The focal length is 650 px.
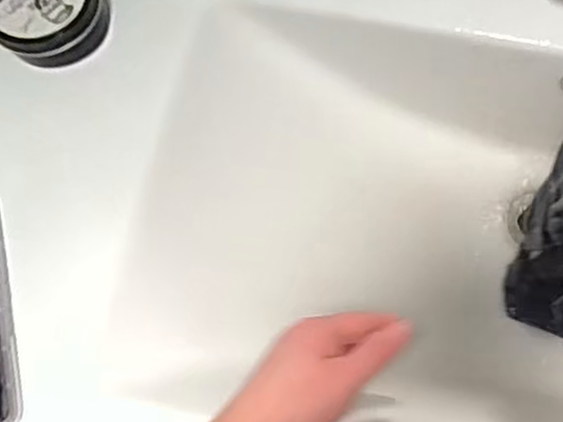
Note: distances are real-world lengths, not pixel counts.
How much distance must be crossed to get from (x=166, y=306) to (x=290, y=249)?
129 millimetres

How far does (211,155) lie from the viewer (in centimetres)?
56.2

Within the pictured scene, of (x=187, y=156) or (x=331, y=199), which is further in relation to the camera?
(x=331, y=199)

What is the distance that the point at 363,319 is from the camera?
0.403 meters

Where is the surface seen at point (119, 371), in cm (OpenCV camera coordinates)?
(-10.7, 11.2, 46.9)

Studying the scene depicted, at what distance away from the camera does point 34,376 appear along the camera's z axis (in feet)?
1.535

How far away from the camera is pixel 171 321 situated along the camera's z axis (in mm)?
511

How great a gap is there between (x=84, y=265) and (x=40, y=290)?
0.111 ft

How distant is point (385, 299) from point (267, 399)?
267mm

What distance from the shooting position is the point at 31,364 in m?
0.471

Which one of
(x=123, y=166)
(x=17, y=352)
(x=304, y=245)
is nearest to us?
(x=17, y=352)

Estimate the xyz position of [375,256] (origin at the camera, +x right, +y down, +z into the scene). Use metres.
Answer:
(0.091, 0.045, 0.615)

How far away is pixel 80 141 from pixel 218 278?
14.6 cm

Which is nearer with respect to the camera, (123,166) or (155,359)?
(155,359)

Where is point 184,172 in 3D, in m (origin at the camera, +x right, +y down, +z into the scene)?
(-0.071, -0.027, 0.546)

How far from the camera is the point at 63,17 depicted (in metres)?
0.539

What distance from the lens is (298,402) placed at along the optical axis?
0.357 metres

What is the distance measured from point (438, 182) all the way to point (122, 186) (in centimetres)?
28.7

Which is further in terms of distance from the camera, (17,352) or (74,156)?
(74,156)

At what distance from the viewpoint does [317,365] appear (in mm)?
372

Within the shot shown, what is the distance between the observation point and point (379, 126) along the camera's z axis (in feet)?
2.045

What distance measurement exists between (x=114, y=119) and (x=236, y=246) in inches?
5.18

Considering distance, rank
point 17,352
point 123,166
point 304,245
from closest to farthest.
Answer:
point 17,352 < point 123,166 < point 304,245
